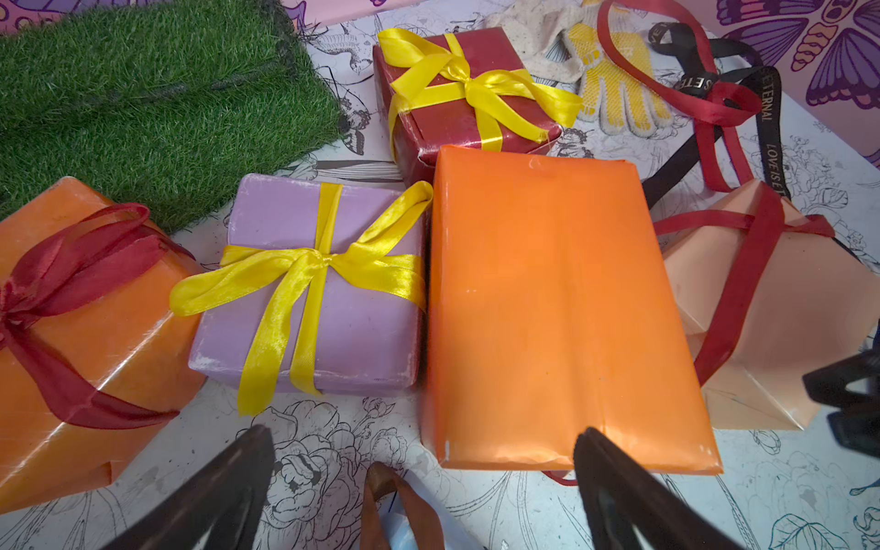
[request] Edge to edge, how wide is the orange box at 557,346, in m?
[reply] 0.140
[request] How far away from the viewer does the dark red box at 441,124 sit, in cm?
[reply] 25.7
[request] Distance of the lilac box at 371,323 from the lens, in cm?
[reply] 19.0
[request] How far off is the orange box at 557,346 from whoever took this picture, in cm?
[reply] 16.1
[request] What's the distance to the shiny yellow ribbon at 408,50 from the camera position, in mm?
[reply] 257
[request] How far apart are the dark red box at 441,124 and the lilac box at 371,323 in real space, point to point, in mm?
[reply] 165
